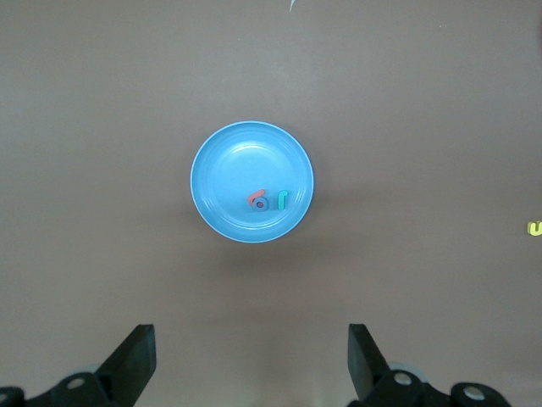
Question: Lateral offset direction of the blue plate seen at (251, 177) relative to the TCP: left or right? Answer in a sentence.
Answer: For alignment with the blue plate, the direction of travel is left.

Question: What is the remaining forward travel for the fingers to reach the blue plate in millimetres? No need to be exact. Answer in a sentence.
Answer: The fingertips would come level with the blue plate after a forward move of 384 mm.

